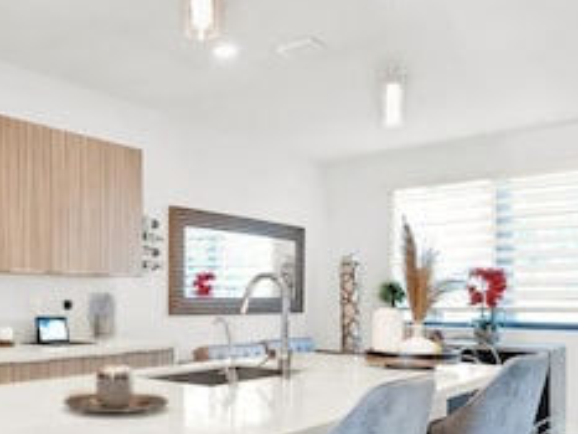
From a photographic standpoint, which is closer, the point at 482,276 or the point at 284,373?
the point at 284,373

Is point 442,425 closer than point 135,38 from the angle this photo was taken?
Yes

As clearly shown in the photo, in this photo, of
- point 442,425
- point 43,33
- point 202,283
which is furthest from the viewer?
point 202,283

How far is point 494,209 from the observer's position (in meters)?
6.52

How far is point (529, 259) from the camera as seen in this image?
20.8ft

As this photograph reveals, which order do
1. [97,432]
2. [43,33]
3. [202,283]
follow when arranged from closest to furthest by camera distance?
[97,432]
[43,33]
[202,283]

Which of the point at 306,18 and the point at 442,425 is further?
the point at 306,18

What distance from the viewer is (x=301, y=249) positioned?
22.7 feet

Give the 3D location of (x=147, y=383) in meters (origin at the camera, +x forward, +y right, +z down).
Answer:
(2.08, -0.46, 0.54)

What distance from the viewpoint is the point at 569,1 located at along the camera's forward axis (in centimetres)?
378

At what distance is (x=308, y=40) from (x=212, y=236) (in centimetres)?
220

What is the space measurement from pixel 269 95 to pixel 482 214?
2.52 metres

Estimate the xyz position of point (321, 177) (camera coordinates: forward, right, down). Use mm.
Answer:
(7369, 250, -375)

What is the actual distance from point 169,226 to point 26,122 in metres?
1.73

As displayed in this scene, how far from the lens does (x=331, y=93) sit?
5.04m

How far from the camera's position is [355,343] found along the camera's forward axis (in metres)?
6.76

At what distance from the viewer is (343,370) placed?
2.60 m

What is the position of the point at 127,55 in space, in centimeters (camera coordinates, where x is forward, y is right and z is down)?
(402, -98, -95)

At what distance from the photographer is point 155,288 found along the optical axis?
5.04 m

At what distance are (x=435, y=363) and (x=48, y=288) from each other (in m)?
2.49

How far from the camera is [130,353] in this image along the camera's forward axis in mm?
4133

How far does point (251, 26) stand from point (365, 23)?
1.91 ft

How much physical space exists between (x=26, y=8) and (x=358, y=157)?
4.44 m
